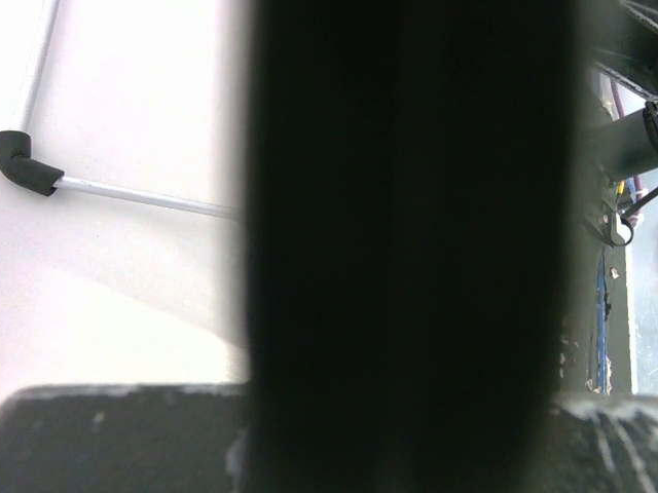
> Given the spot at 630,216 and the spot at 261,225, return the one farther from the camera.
spot at 630,216
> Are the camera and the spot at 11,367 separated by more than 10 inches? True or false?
false
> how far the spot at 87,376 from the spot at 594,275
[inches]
15.9
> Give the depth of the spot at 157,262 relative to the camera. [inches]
7.4
